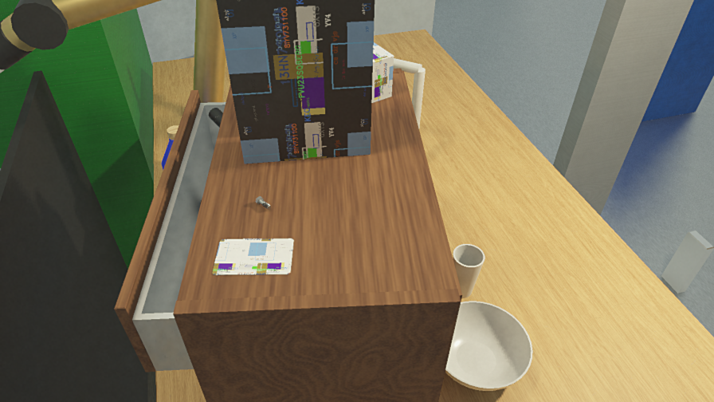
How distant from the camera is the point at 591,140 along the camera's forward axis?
2009 mm

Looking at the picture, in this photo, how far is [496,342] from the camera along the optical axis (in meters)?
1.044

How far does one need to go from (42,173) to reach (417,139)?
1.016m

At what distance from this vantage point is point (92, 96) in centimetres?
152.6

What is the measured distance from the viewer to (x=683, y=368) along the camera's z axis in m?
1.015

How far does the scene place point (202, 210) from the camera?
65.1 centimetres

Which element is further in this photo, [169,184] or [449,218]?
[449,218]

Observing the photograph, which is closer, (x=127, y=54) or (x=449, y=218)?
(x=449, y=218)

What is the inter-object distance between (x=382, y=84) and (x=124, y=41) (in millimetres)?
1269

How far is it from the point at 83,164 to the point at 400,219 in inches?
54.30

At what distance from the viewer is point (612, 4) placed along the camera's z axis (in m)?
1.687

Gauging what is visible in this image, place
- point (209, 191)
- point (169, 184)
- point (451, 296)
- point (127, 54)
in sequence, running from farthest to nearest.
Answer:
point (127, 54)
point (169, 184)
point (209, 191)
point (451, 296)

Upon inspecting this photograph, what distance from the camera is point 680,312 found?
3.655 ft

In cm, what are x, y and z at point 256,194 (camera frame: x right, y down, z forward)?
(-13.1, -0.9, 67.6)

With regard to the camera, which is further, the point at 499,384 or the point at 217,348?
the point at 499,384

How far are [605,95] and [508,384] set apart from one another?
133.8 cm

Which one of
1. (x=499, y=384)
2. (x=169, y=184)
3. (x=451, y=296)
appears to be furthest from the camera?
(x=499, y=384)

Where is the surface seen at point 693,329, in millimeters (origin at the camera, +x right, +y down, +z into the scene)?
(699, 267, 1081)

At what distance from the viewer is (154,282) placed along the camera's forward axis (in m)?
0.636

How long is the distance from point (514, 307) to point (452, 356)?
194mm

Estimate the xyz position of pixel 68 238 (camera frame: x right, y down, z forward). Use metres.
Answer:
(-0.769, 0.101, 1.388)

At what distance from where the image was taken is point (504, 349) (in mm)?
1029

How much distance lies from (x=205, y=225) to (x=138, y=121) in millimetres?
1226
